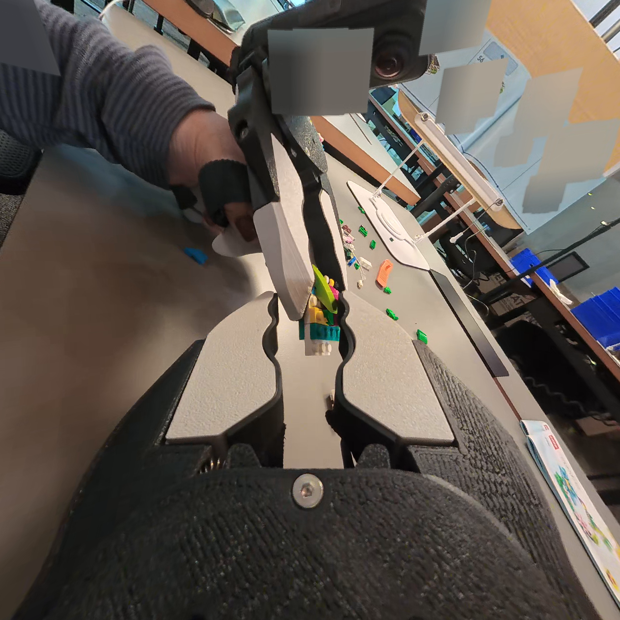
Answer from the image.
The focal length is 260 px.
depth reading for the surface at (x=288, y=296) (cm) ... 13
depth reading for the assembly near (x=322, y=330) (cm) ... 13
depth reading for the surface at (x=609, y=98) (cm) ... 39
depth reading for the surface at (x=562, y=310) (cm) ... 130
